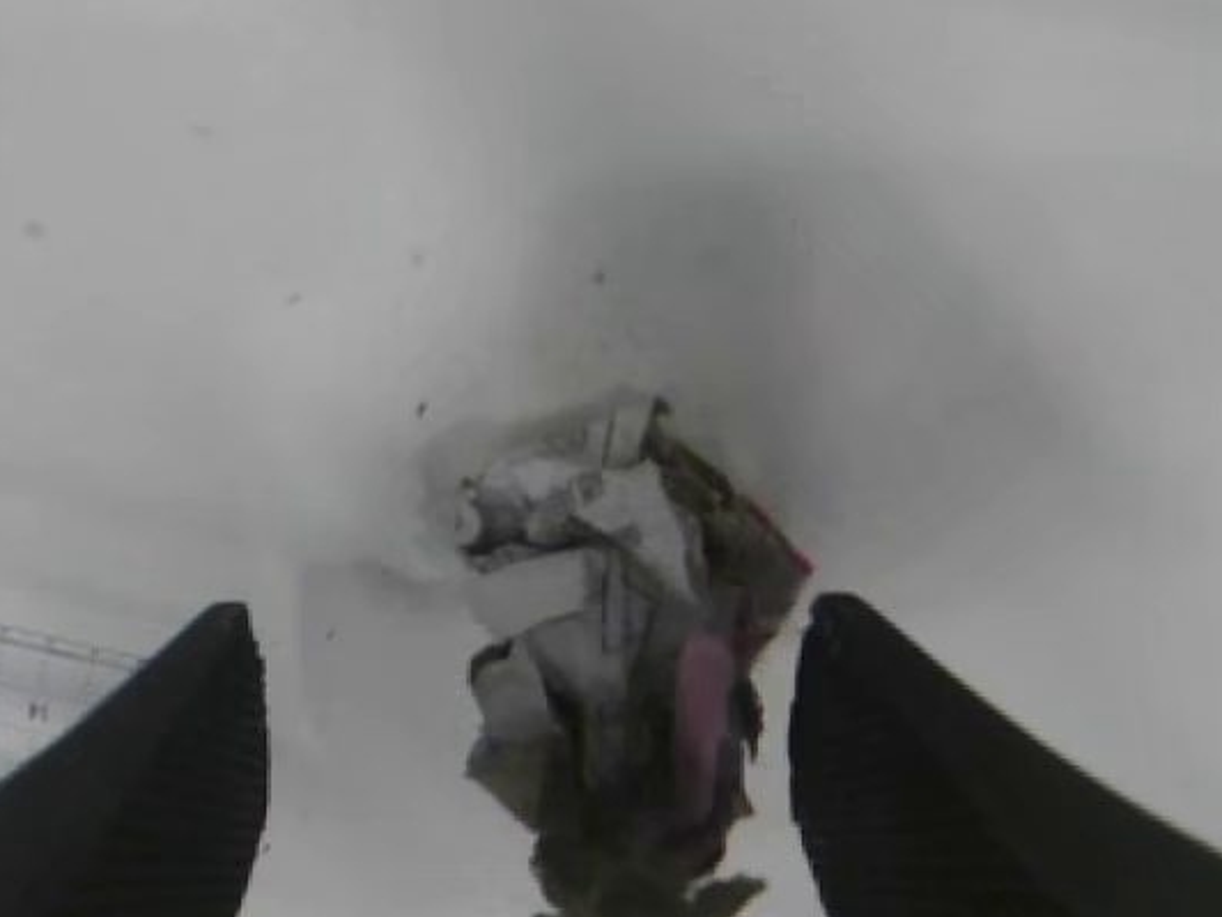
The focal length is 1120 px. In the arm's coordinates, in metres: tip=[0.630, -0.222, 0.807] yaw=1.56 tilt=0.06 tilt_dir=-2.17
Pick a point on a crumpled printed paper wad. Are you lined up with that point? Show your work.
Crumpled printed paper wad: pixel (609, 658)
Where the gripper would land: (521, 631)
Error right in the image ~ 0.009 m
Error up in the image ~ 0.007 m (as if seen from straight overhead; perspective puts the point's pixel below the landing spot)
Image right, in the arm's axes = (cos(yaw), sin(yaw)) = (cos(1.56), sin(1.56)) = (0.011, 1.000)
Image up, in the arm's axes = (-sin(yaw), cos(yaw)) = (-1.000, 0.011)
Move = error right * image right + error up * image up = 0.009 * (0.011, 1.000) + 0.007 * (-1.000, 0.011) = (-0.007, 0.009) m
New position = tip + move = (0.630, -0.222) + (-0.007, 0.009) = (0.623, -0.213) m
Distance to move = sqrt((-0.007)**2 + 0.009**2) = 0.011 m
Lined up (within 0.02 m)? 0.011 < 0.02, so yes
